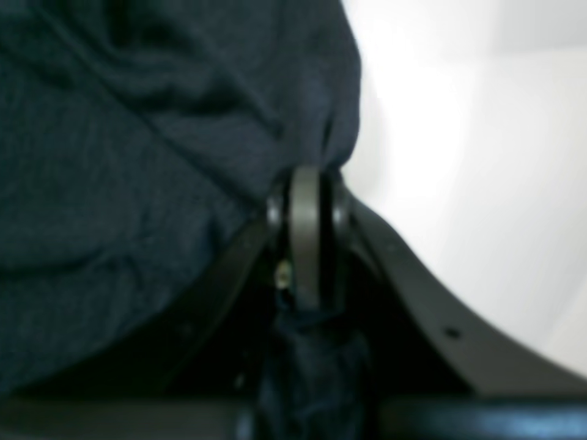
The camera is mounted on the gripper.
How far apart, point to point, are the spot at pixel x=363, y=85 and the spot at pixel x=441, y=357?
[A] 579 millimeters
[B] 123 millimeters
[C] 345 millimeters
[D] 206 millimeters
B
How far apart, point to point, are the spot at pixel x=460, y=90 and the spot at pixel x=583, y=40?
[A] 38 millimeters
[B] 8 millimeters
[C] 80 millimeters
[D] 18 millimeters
C
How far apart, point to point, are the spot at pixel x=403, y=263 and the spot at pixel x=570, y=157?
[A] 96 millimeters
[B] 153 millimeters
B
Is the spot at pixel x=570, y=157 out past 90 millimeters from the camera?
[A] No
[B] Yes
B
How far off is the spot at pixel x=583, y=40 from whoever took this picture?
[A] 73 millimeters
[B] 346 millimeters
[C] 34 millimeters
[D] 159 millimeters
D
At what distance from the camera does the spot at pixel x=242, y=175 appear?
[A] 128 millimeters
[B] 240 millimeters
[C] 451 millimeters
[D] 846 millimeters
A
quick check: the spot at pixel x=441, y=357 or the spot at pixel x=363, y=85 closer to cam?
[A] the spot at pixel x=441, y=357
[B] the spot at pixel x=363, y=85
A
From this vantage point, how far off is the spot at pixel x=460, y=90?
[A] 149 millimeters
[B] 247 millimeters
A
